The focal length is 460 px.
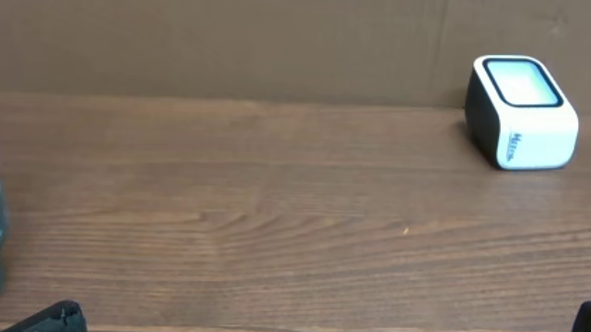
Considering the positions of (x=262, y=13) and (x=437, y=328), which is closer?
(x=437, y=328)

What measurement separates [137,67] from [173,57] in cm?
5.1

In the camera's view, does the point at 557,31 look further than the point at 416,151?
Yes

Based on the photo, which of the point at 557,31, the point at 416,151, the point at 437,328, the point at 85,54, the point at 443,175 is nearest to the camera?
the point at 437,328

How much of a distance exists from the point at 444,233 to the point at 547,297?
0.091 m

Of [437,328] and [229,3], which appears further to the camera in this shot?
[229,3]

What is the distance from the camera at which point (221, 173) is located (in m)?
0.457

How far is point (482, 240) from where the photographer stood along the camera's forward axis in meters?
0.374

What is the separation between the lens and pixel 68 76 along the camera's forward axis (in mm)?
634

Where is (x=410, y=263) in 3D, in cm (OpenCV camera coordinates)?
(8.9, 7.5, 35.0)

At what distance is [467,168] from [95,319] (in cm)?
37.1

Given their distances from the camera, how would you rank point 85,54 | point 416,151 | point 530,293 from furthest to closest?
1. point 85,54
2. point 416,151
3. point 530,293

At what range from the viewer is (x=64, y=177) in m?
0.442

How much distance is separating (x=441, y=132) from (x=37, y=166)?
1.446 ft

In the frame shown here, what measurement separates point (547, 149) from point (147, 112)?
18.13 inches

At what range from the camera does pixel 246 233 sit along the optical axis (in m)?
0.377

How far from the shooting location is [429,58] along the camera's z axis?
1.939 feet

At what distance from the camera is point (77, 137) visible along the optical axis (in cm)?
51.4

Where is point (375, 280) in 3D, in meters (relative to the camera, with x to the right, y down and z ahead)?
(0.059, 0.084, 0.333)

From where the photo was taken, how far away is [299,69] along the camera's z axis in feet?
1.999

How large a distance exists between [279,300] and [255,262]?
0.043 meters

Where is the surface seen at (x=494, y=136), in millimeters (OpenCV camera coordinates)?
(210, -31, 473)

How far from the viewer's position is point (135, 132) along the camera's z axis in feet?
1.732
